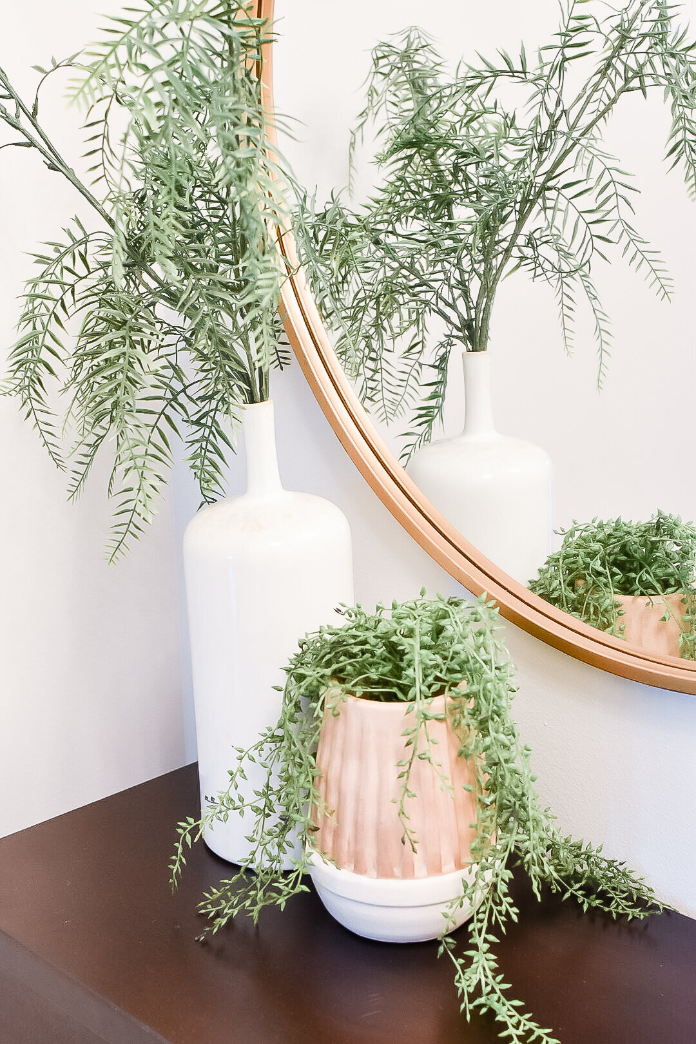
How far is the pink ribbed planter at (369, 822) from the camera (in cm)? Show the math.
Endpoints: (391, 702), (391, 942)
Actual size ≈ 16.9 cm
Size in the image = 942 - 702 = 240 px
Focal length ≈ 870 px
Depth = focal length · actual size / size in the image = 870 · 16.9 / 240 = 61.3 cm
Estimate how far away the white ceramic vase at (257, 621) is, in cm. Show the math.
Endpoints: (245, 406), (243, 859)
Actual size ≈ 38.2 cm
Size in the image = √((245 - 243)² + (859 - 406)²) = 453 px
Depth = focal length · actual size / size in the image = 870 · 38.2 / 453 = 73.4 cm
